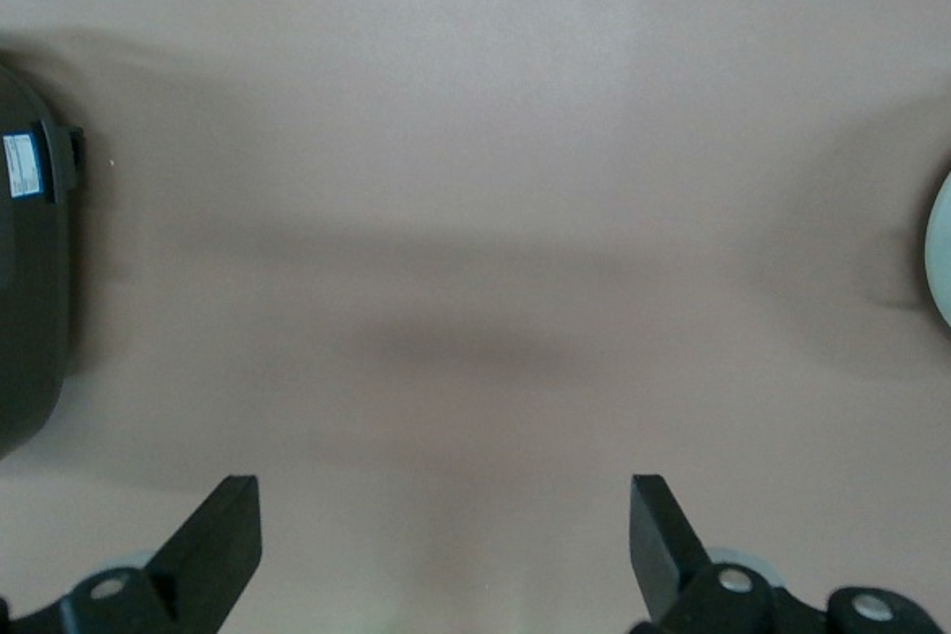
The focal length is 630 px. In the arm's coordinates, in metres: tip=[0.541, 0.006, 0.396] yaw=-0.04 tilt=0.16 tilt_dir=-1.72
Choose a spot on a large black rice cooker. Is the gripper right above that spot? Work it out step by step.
Large black rice cooker: pixel (10, 260)
Where the gripper would land: (481, 212)
Gap right in the image ≈ -0.323 m
Gap up in the image ≈ -0.003 m
Image right, in the arm's axes = (cos(yaw), sin(yaw)) = (cos(-0.04), sin(-0.04)) = (0.999, -0.040)
Image up, in the arm's axes = (-sin(yaw), cos(yaw)) = (0.040, 0.999)
Move = gap right · image right + gap up · image up = -0.323 · (0.999, -0.040) + (-0.003) · (0.040, 0.999) = (-0.323, 0.010) m
Goal = tip + move = (0.541, 0.006) + (-0.323, 0.010) = (0.218, 0.016) m
Length of the move = √((-0.323)² + 0.010²) = 0.323 m
Lined up (within 0.02 m)? 0.323 ≥ 0.02, so no
